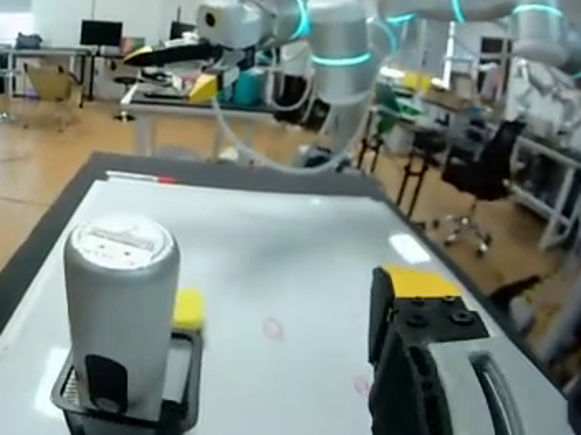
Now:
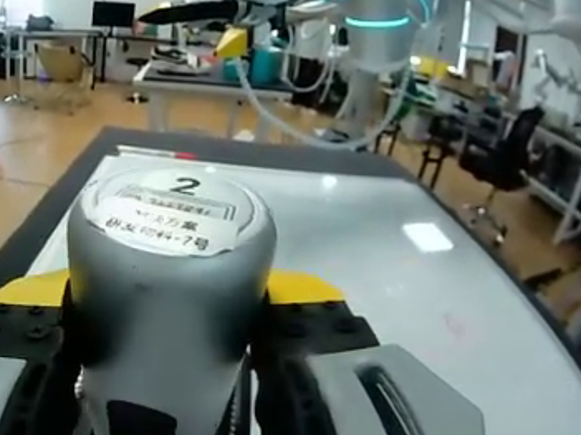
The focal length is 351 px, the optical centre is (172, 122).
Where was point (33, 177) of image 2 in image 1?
[25, 196]
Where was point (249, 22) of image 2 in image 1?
[219, 67]
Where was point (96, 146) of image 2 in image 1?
[86, 170]
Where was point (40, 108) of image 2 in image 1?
[30, 126]
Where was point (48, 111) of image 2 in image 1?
[38, 129]
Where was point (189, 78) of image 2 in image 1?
[174, 101]
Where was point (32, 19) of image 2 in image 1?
[21, 37]
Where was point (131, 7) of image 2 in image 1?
[119, 26]
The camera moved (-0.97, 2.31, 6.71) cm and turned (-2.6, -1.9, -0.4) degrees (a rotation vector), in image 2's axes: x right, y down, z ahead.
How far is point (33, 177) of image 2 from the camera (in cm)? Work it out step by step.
Match in image 1: (25, 196)
Lens distortion: too large to triangulate
Depth ~ 211.8 cm
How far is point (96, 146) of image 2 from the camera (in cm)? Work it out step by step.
Match in image 1: (86, 170)
Lens distortion: small
Without the rotation = (86, 170) rotated by (2.6, 1.9, 0.4) degrees = (98, 153)
Shift in y = 153 - 146 = 7 px, too small to triangulate
Depth ~ 64.6 cm
